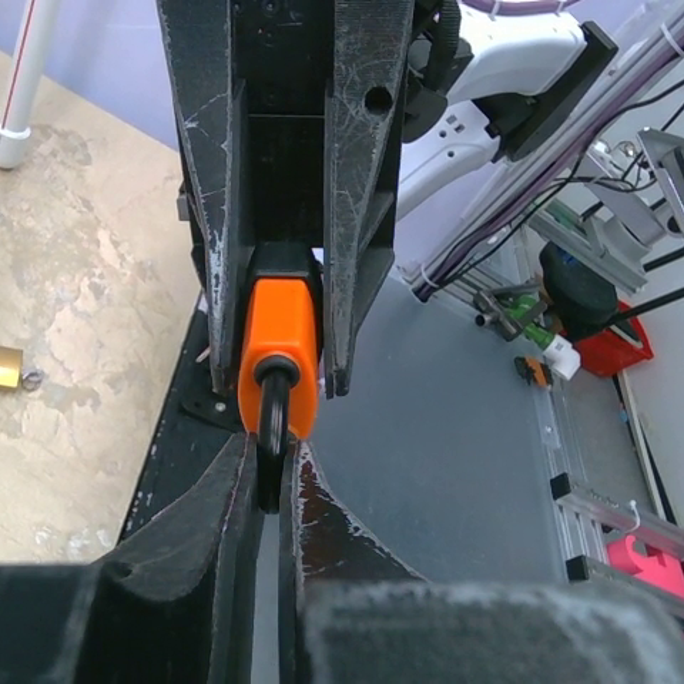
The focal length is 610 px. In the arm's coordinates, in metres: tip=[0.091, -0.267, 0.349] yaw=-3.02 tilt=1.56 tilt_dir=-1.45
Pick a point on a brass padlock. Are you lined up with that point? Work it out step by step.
Brass padlock: pixel (0, 374)
Where the gripper would land if lowered vertically: (272, 447)
Offset right in the image ≈ -0.071 m
Offset up in the image ≈ 0.219 m
Image right, in the arm's axes = (cos(yaw), sin(yaw)) = (cos(-3.02), sin(-3.02)) = (-0.993, -0.121)
Image up, in the arm's axes = (-sin(yaw), cos(yaw)) = (0.121, -0.993)
Move = offset right * image right + offset up * image up = -0.071 * (-0.993, -0.121) + 0.219 * (0.121, -0.993) = (0.097, -0.209) m
New position = tip + move = (0.091, -0.267) + (0.097, -0.209) = (0.188, -0.476) m
Length of the move = sqrt(0.097^2 + (-0.209)^2) = 0.230 m
Lined up (within 0.02 m)? 0.230 >= 0.02, so no
